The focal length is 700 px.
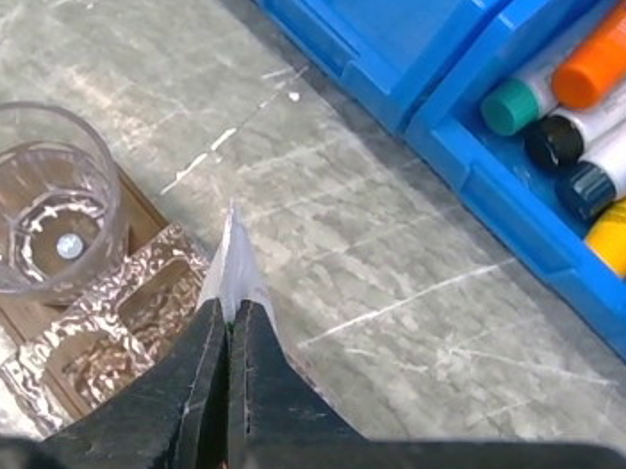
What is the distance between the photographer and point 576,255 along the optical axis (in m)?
0.358

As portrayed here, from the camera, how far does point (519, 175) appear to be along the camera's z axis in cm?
42.1

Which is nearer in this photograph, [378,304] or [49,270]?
[49,270]

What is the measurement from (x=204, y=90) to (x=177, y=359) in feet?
1.111

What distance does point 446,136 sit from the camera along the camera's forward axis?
1.211 feet

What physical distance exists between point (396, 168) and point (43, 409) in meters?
0.243

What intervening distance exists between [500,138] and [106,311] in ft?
0.849

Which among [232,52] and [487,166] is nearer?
[487,166]

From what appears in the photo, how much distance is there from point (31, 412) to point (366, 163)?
237mm

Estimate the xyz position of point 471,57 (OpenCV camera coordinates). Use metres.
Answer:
(0.075, -0.084, 0.339)

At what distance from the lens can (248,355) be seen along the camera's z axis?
10.9cm

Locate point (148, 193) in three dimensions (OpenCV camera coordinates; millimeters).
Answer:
(-97, -24, 405)

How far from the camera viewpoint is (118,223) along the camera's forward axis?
0.337m

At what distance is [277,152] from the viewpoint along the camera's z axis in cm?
41.8

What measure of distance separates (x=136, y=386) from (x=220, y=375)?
0.014 meters

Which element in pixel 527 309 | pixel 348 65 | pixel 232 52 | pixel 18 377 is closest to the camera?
pixel 18 377

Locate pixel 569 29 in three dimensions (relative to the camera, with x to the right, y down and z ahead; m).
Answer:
(0.151, -0.121, 0.424)

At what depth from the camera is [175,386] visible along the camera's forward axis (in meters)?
0.095

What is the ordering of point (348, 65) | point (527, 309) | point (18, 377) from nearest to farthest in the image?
1. point (18, 377)
2. point (348, 65)
3. point (527, 309)

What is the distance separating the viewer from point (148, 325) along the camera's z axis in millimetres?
281

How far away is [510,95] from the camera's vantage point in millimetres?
404

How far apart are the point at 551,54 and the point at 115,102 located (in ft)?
0.848
